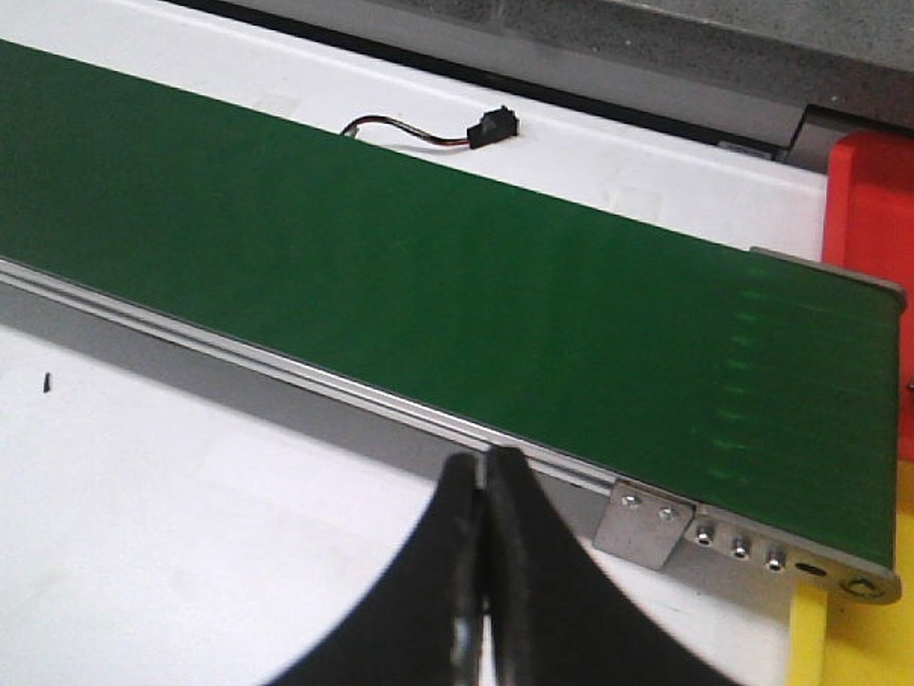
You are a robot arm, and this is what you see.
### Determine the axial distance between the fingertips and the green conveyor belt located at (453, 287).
The green conveyor belt located at (453, 287) is 24.9 centimeters ahead.

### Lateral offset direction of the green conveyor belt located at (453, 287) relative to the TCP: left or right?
I'd say left.

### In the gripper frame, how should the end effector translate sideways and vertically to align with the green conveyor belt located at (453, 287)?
In the gripper frame, pointing the fingers straight at the green conveyor belt located at (453, 287) calls for a shift of 1.7 centimeters to the left and 4.9 centimeters down.

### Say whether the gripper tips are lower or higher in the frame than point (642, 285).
The gripper tips are lower in the frame.

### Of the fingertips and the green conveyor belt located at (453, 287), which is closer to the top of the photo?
The green conveyor belt located at (453, 287) is nearer the top of the photo than the fingertips.

